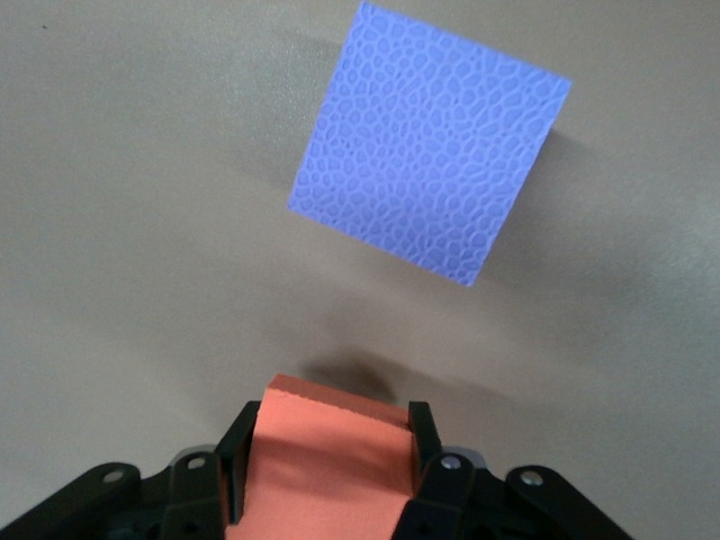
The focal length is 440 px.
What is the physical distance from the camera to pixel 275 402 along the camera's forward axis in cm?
14.0

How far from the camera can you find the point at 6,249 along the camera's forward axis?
220 millimetres

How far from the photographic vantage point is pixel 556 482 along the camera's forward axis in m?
0.106

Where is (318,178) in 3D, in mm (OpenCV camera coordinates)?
(-13, -27, 124)

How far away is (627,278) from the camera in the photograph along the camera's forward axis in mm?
171

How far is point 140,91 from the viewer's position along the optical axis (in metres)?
0.190

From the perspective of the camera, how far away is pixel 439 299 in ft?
0.611

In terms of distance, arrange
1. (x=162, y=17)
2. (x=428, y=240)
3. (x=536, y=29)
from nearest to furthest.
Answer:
(x=428, y=240), (x=536, y=29), (x=162, y=17)

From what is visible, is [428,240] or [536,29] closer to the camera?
[428,240]

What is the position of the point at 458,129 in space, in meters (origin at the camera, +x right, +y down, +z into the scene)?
(0.025, -0.038, 0.115)

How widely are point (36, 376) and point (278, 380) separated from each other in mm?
171

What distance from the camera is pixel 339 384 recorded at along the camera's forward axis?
0.666ft

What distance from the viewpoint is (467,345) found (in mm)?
188

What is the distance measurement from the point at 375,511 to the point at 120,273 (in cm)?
16.1

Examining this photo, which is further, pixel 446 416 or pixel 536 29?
pixel 446 416

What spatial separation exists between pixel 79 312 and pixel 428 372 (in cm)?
17.7

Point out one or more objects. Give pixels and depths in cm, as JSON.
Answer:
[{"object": "orange block", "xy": [326, 461], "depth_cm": 13.9}, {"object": "purple-blue cube", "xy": [426, 186], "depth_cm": 11.9}]

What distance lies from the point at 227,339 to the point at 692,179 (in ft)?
0.668
